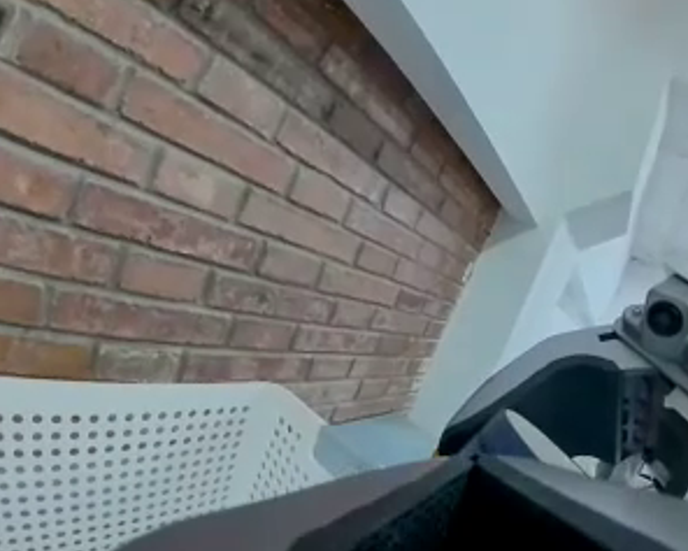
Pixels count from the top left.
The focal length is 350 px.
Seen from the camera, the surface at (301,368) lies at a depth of 67 centimetres.
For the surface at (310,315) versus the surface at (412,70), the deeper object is the surface at (310,315).
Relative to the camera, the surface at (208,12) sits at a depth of 36 centimetres.
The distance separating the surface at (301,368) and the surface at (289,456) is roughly 29 centimetres.
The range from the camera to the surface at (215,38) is 38 centimetres.
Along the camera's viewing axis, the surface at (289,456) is 38 centimetres out.
